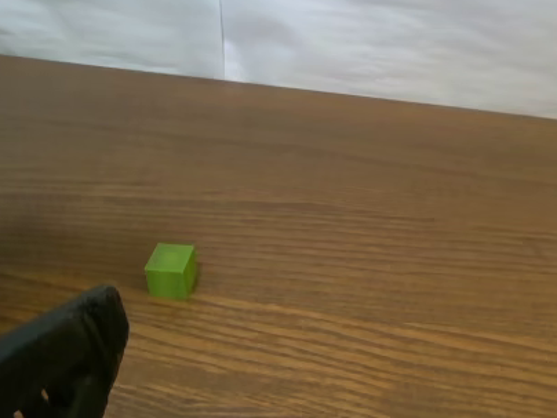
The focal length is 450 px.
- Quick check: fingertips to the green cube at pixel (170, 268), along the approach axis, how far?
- 0.164 m.
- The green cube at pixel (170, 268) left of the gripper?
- Yep.
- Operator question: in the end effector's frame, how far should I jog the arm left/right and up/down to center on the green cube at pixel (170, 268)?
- 0.122 m to the left, 0.128 m down.
